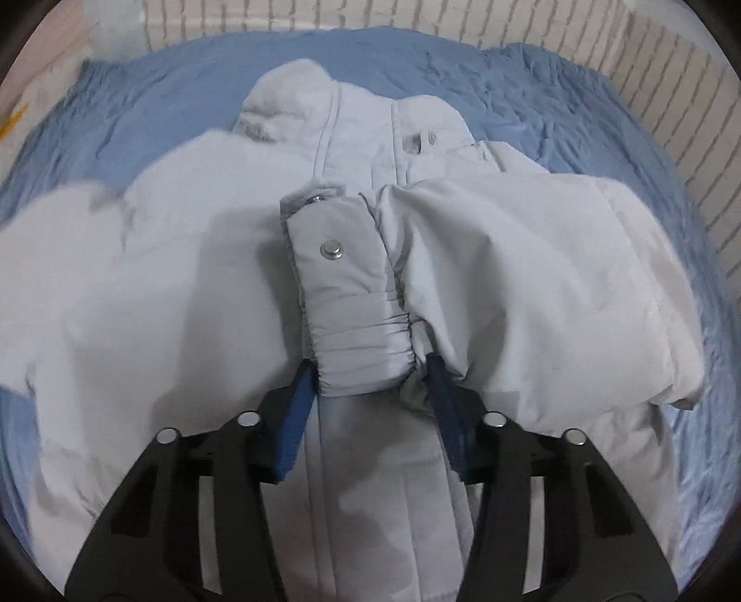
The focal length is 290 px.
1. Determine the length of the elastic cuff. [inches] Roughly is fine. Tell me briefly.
Roughly 3 inches at its longest.
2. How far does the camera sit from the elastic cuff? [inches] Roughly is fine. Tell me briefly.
4 inches.
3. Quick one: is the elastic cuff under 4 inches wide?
yes
